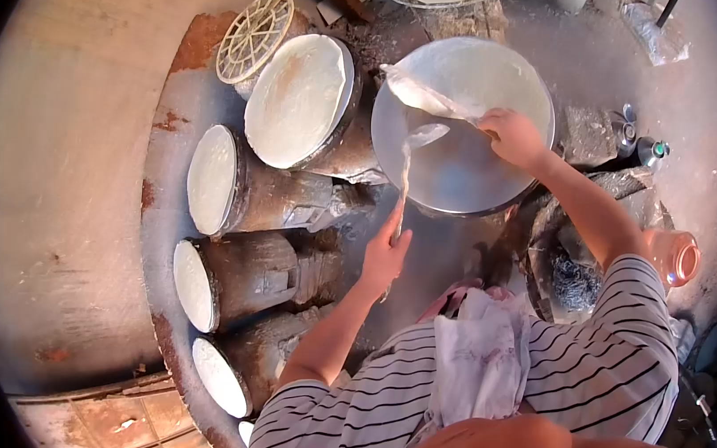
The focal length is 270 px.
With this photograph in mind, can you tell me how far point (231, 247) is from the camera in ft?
3.337

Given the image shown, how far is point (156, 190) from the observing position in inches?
38.75

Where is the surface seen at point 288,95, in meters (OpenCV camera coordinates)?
(-0.189, -0.334, 0.641)

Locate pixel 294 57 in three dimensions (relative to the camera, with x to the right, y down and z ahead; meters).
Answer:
(-0.185, -0.456, 0.638)

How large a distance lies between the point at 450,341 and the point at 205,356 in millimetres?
1088

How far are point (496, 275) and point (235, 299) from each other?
1.136 meters

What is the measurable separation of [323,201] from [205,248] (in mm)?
522

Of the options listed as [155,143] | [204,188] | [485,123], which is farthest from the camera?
[155,143]

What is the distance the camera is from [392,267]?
43.7 centimetres

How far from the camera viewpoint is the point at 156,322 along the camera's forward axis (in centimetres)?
97.9

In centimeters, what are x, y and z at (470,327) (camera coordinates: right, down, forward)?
(11.1, 10.7, 24.5)

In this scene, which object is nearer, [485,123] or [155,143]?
[485,123]

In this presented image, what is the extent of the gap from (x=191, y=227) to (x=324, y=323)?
1109 millimetres

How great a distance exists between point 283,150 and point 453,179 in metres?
0.411

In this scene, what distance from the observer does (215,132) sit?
0.796 m

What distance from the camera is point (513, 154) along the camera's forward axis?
1.176 ft

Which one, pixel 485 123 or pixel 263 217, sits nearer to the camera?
pixel 485 123

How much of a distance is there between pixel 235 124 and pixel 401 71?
3.285 ft

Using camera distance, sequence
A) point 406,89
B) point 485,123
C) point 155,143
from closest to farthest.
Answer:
point 485,123
point 406,89
point 155,143

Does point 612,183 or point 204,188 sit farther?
point 204,188

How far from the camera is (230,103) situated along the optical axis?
45.40 inches

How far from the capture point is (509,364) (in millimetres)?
178

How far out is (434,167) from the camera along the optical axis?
49.7 cm
